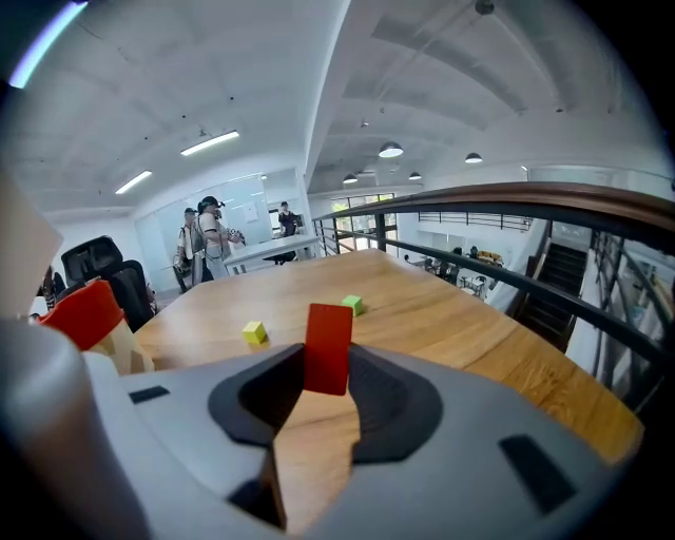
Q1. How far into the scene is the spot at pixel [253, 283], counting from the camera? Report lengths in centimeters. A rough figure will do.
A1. The depth is 60 cm.

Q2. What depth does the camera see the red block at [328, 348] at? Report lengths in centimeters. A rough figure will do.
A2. Roughly 10 cm from the viewpoint.

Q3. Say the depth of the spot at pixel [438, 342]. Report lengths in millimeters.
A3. Estimated at 204 mm.

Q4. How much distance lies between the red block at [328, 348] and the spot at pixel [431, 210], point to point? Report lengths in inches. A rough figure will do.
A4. Best guess: 24 in.

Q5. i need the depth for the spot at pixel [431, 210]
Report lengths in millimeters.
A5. 500 mm or so.

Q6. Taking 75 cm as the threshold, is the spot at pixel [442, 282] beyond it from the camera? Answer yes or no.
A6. No

